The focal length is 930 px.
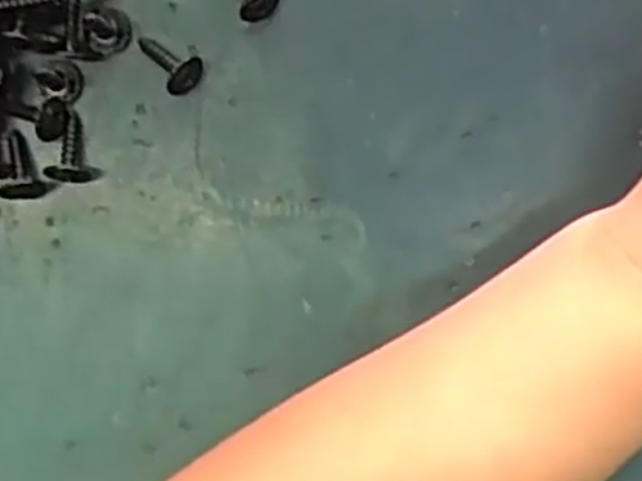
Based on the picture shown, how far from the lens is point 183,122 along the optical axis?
0.285 m

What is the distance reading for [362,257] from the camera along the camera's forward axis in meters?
0.286

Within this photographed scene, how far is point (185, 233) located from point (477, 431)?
117 millimetres

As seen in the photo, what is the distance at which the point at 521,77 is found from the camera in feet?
0.915

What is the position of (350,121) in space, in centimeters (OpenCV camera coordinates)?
(0.9, -3.6, 28.3)

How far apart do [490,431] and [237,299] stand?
10.3 centimetres

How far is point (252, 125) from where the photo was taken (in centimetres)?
28.5

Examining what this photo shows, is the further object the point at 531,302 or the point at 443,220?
the point at 443,220

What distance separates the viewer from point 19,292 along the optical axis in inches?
11.44

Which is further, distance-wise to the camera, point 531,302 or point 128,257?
point 128,257

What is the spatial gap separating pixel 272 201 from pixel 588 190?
0.317 feet

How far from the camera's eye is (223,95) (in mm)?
285

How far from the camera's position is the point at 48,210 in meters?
0.287

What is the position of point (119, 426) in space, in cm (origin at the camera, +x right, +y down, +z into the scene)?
(-6.1, 5.7, 29.2)

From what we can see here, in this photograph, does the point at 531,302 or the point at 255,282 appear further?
the point at 255,282

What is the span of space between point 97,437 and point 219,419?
1.47 inches

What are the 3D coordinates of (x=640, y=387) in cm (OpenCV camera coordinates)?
(7.3, 3.4, 20.9)

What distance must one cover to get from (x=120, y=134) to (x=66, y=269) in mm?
44

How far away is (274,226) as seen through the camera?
0.936ft

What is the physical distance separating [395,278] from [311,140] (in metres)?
0.049

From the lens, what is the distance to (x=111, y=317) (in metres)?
0.289
